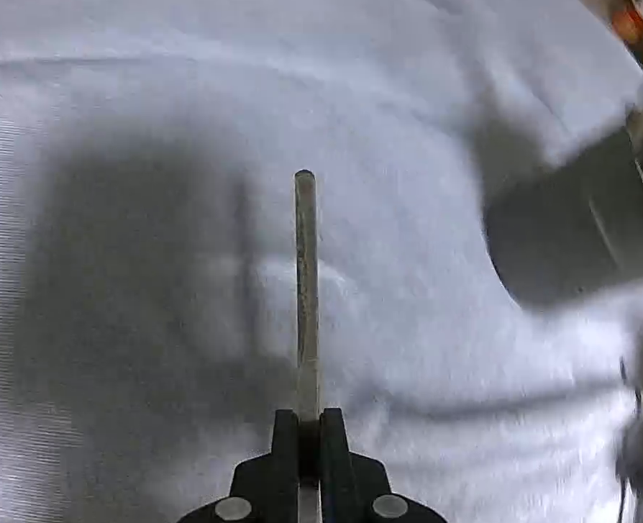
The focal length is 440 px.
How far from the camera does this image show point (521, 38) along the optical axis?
1.071ft

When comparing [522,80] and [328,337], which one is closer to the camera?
[328,337]

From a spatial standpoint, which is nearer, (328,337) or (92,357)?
(92,357)

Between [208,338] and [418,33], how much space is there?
0.240m

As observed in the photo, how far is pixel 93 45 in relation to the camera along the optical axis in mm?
181

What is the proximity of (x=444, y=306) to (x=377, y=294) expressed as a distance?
0.036m

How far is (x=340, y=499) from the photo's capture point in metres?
0.078

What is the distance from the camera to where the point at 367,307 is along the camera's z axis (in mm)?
187

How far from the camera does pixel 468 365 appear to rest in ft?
0.645

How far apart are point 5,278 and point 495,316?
22.2cm

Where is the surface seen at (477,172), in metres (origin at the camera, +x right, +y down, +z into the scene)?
(0.089, -0.052, 0.240)

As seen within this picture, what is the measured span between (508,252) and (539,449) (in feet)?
0.350

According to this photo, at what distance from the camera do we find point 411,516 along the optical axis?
0.228 feet

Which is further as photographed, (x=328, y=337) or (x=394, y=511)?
(x=328, y=337)

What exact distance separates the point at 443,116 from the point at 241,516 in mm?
236

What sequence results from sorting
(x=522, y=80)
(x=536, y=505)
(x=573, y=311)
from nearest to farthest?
1. (x=536, y=505)
2. (x=573, y=311)
3. (x=522, y=80)

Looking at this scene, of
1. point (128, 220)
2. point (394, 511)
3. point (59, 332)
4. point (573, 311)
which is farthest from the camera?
point (573, 311)

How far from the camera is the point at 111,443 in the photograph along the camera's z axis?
133mm

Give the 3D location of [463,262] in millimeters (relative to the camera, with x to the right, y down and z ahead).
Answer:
(71, -1, 214)

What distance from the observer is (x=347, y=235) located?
19.5 cm

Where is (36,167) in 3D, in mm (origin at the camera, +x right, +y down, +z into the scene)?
(-117, -43, 154)

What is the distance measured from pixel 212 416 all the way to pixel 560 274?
17.6cm

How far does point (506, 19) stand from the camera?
1.080ft
